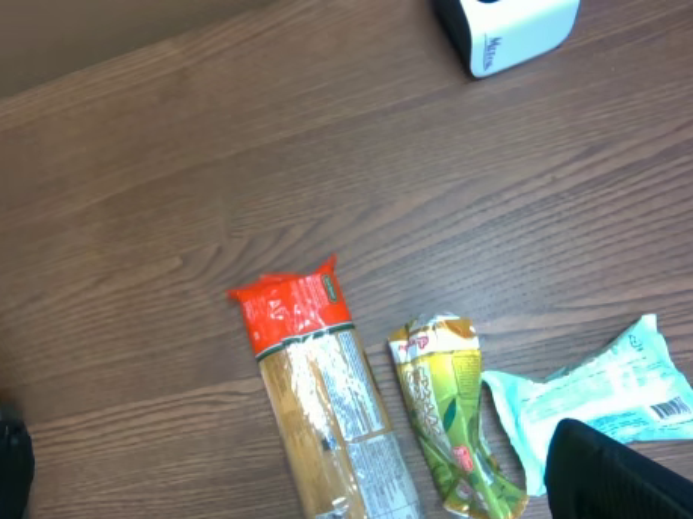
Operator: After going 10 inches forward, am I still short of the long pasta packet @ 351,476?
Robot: no
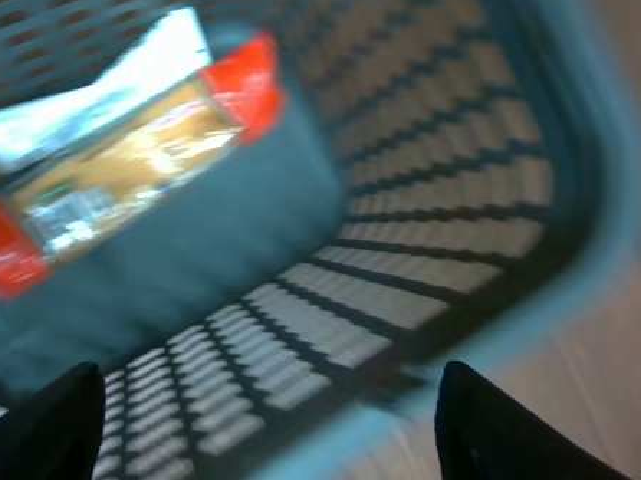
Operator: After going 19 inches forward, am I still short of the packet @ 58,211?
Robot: no
